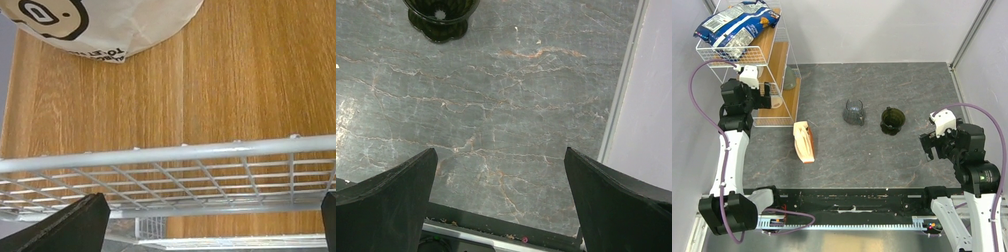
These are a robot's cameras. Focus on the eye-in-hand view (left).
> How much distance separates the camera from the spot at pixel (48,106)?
~19.5 centimeters
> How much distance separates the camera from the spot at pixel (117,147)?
~17.6 centimeters
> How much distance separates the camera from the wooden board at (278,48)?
~16.7 centimeters
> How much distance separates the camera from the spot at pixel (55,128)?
~19.0 centimeters
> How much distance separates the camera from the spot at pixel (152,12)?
~16.6 centimeters
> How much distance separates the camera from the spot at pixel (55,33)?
~16.7 centimeters
